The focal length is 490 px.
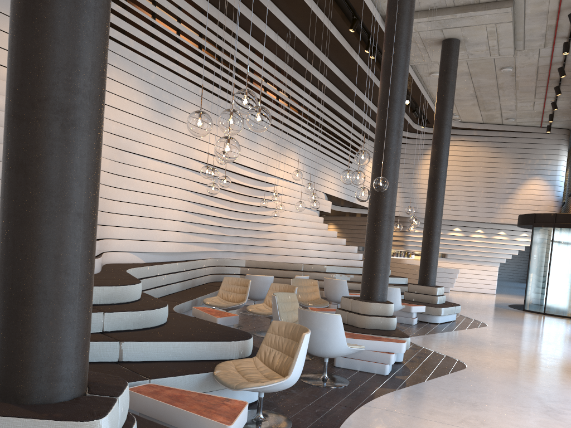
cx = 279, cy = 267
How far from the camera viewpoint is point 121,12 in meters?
6.69

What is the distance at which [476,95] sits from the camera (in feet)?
47.4

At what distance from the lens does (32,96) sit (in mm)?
1875

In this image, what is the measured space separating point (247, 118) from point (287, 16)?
7.47m

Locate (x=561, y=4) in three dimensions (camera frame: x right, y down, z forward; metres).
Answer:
(5.14, -4.79, 8.96)

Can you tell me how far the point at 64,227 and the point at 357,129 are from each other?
1509 cm

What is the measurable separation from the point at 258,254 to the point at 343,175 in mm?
6284

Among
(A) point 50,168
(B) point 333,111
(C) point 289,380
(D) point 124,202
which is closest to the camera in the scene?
(A) point 50,168

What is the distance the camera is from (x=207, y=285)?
10.3m

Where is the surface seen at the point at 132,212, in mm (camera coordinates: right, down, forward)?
(-2170, -812, 7240)

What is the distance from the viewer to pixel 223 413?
2.98m

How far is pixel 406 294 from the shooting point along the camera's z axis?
10812 mm

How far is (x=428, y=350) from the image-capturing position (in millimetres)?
7244

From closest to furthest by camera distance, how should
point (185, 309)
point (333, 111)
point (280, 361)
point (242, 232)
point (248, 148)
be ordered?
point (280, 361), point (185, 309), point (248, 148), point (242, 232), point (333, 111)

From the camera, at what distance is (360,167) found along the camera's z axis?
1669 cm

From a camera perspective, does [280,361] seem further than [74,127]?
Yes

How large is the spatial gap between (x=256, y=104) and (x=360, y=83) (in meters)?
10.8

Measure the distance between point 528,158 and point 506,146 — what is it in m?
0.87

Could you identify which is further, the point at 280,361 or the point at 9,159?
the point at 280,361

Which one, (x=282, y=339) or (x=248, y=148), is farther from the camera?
(x=248, y=148)

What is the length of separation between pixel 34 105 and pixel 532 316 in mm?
13434

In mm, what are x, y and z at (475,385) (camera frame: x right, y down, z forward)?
(2187, 1322, 5497)

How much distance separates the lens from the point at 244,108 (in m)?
3.24
